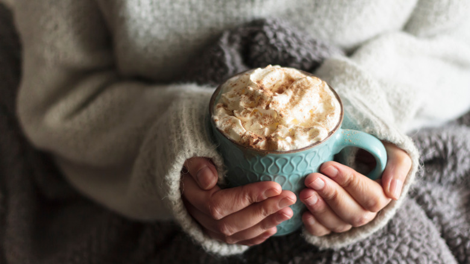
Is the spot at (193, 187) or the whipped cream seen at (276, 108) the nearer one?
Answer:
the whipped cream seen at (276, 108)
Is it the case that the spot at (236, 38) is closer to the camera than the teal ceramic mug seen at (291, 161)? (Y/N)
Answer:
N
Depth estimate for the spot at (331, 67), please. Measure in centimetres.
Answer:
42.7 centimetres
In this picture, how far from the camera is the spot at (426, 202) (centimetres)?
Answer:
45.0 centimetres
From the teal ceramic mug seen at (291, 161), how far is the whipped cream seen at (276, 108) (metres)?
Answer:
0.037 metres
